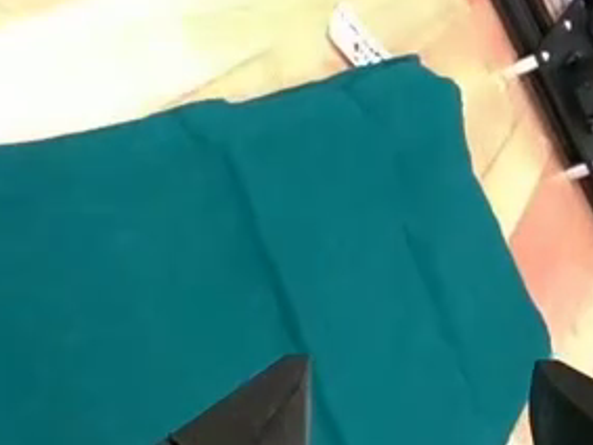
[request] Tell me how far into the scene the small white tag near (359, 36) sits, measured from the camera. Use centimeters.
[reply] 39.7
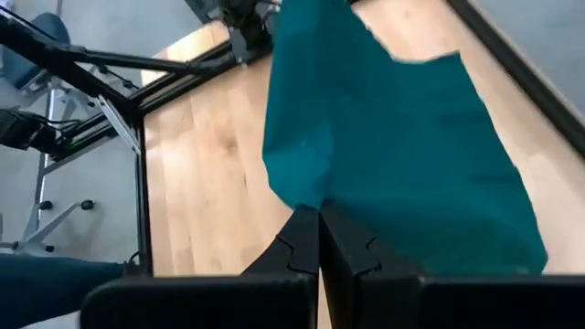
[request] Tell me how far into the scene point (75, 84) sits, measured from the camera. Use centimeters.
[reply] 61.4
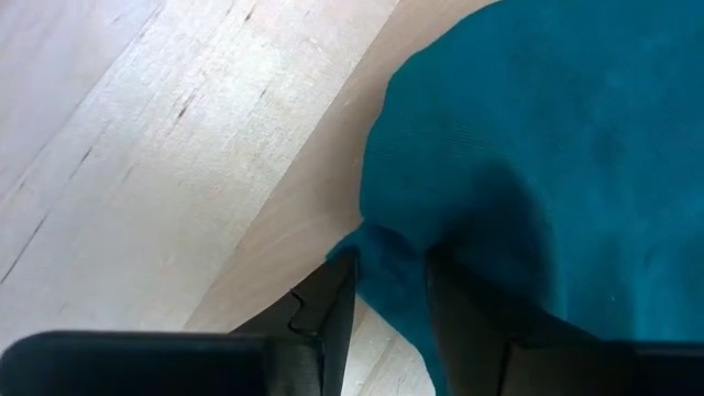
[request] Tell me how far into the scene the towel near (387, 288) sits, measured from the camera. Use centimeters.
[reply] 9.9
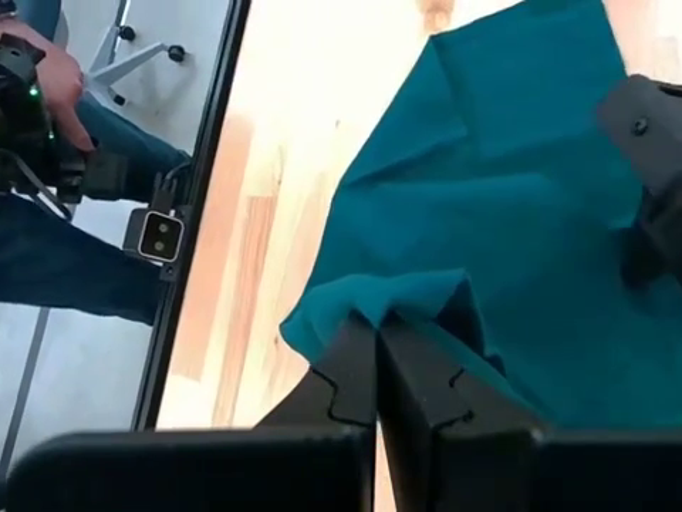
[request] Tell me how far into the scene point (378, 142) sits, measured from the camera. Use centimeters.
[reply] 37.8
